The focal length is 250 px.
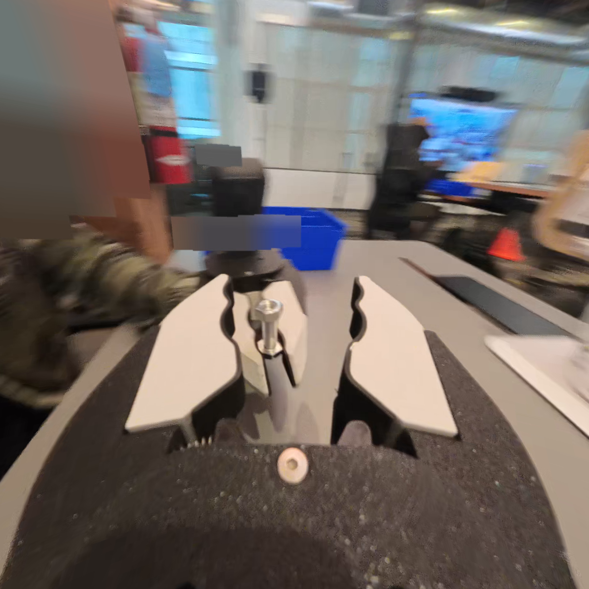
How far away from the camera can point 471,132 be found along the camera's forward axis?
3.86 m

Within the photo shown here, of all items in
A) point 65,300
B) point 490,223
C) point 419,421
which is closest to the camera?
point 419,421

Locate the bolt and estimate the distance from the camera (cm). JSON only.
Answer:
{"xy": [268, 338], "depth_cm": 17.1}

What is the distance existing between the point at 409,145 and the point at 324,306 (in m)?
1.83

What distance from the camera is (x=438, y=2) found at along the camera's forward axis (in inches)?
133.38

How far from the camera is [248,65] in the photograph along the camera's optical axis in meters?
3.76

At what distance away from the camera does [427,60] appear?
390.1 centimetres

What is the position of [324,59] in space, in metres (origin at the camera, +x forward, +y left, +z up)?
(3.986, -0.482, 3.793)

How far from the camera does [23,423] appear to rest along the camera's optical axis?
0.28 meters

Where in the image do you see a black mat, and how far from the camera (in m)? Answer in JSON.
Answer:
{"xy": [497, 306], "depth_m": 0.466}

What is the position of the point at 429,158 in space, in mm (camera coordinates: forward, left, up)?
(3993, -2188, 2198)

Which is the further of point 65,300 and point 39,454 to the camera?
point 65,300

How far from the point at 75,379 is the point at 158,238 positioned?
0.52m

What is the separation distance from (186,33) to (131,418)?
207.60 inches

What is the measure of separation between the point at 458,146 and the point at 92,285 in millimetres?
5165

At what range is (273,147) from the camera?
4488 mm

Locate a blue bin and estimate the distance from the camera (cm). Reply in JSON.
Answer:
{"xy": [318, 236], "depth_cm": 50.9}

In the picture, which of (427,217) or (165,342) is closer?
(165,342)

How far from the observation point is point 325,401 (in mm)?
263

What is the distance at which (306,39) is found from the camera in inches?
150.81
